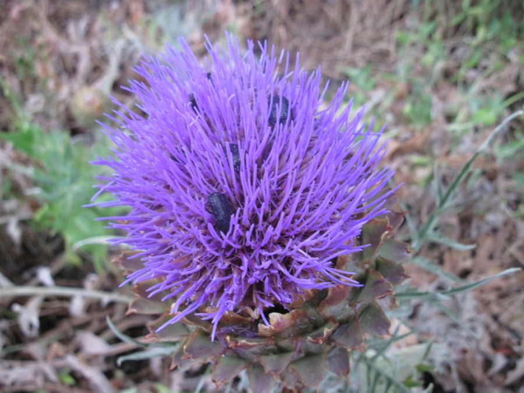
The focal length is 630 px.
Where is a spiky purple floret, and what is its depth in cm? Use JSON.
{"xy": [244, 171], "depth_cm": 14.8}
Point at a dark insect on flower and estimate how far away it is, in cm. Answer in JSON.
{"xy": [220, 211], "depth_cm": 14.8}
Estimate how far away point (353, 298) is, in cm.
15.6
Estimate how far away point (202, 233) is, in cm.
15.1
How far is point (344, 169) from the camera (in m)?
0.154
